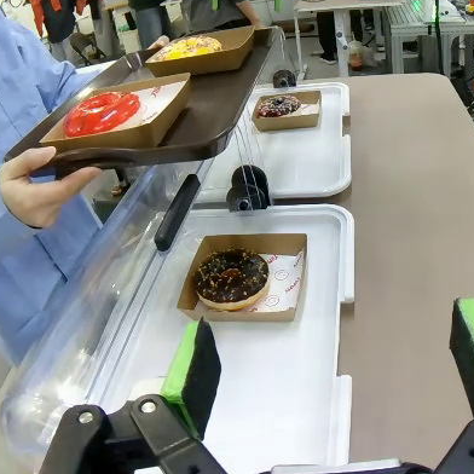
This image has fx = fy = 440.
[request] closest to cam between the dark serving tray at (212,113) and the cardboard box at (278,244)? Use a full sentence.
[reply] Between the dark serving tray at (212,113) and the cardboard box at (278,244), the one closer to the camera is the dark serving tray.
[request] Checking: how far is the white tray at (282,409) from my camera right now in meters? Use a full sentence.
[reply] From the lens, the white tray at (282,409) is about 0.391 metres away.
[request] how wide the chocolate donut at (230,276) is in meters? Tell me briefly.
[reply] In reality, the chocolate donut at (230,276) is 0.092 metres wide.
